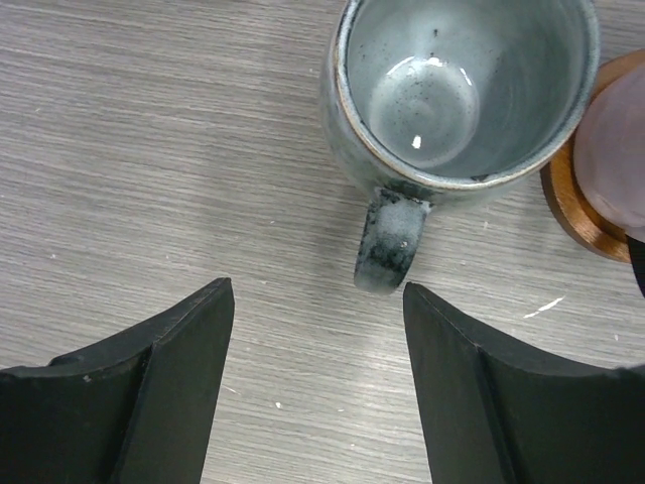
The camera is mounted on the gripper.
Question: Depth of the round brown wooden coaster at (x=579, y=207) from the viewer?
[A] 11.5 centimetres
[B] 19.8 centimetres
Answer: B

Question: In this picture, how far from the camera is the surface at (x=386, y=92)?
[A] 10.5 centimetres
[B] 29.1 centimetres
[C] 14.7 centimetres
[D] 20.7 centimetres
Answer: D

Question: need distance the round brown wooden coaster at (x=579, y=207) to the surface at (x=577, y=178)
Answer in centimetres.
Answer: 1.5 centimetres

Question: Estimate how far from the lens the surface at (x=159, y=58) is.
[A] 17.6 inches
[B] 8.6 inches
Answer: B

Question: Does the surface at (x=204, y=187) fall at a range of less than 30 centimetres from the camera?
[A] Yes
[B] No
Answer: A

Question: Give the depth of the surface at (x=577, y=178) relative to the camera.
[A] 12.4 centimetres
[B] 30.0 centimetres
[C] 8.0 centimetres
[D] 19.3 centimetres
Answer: D

